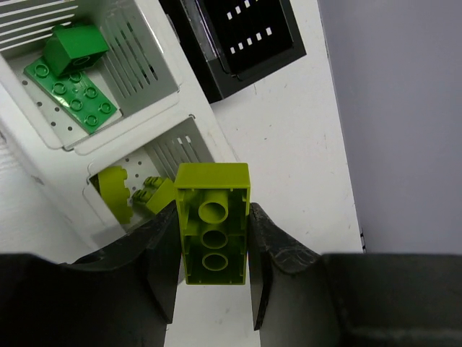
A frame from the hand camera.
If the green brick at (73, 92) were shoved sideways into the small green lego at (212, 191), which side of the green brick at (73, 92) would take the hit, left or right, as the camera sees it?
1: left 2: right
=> 2
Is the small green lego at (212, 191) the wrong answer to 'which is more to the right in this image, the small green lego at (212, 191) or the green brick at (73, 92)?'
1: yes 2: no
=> 2
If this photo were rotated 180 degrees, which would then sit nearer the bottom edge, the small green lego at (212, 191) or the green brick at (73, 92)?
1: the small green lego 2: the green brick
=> 2
